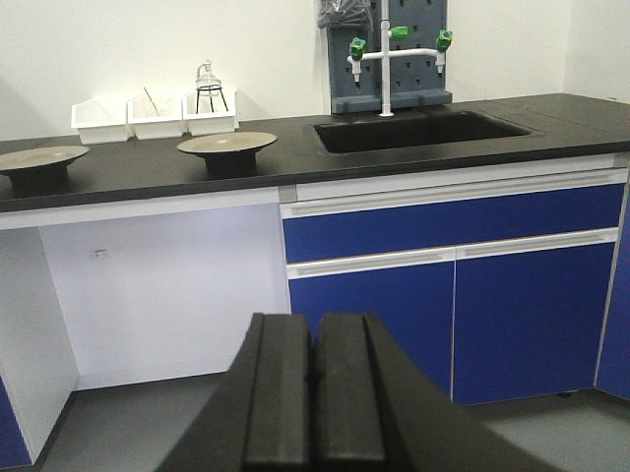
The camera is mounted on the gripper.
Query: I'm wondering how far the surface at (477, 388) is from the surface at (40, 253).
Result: 122 cm
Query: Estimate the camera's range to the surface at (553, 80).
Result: 176 cm
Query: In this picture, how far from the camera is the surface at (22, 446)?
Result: 120 cm
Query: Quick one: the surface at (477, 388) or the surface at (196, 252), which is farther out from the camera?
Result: the surface at (196, 252)
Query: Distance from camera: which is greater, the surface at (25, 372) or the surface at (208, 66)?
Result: the surface at (208, 66)
